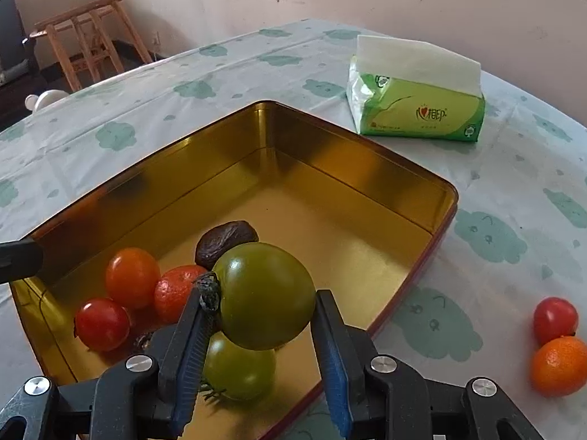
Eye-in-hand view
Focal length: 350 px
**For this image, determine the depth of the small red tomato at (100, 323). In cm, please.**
Depth: 16 cm.

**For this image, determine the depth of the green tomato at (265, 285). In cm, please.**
Depth: 10 cm.

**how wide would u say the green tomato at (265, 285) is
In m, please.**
My estimate is 0.03 m.

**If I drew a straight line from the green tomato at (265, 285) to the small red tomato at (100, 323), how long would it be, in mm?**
~112 mm

